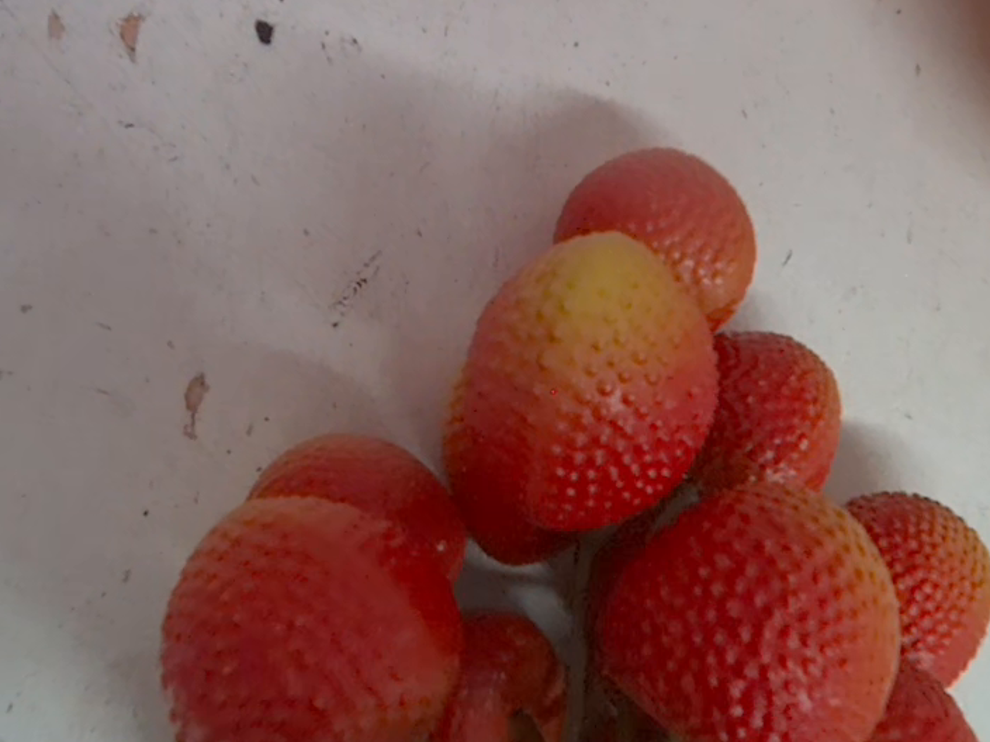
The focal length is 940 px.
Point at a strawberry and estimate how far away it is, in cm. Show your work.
Location: (308, 617)
Edges: (170, 597), (429, 726)
Size in the image = sqrt((429 - 170)^2 + (726 - 597)^2) = 289 px
Physical size: about 3.4 cm
Depth = focal length * physical size / size in the image = 940 * 3.4 / 289 = 11.1 cm
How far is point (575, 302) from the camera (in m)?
0.122
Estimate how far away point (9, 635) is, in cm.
15.7
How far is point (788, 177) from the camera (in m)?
0.213
